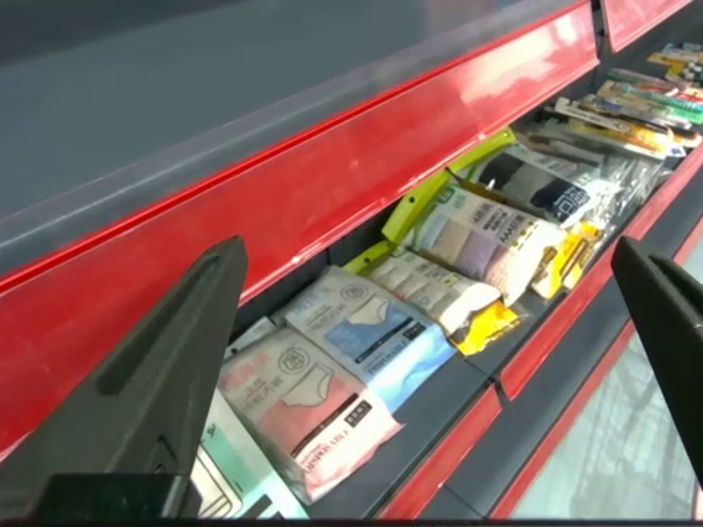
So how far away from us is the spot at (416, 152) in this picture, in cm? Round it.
21 cm
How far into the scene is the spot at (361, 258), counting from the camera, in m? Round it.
0.76 m
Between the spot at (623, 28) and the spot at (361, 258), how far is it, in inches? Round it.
20 in
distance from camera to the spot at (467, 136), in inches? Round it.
9 in
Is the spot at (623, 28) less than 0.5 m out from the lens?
yep
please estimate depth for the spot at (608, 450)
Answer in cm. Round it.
100 cm
